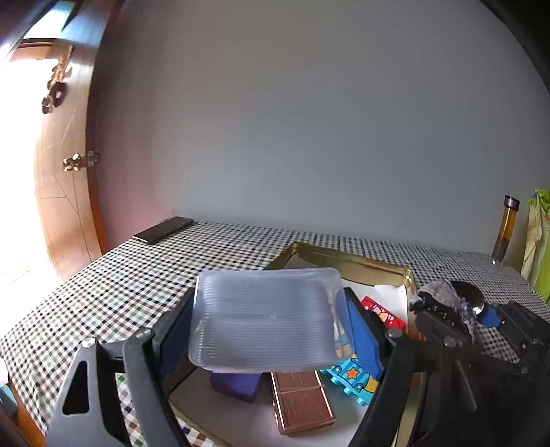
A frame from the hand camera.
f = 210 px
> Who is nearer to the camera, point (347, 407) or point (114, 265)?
point (347, 407)
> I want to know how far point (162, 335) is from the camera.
approx. 0.070 m
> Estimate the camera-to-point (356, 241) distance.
approx. 0.471 m
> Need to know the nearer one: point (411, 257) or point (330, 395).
point (330, 395)
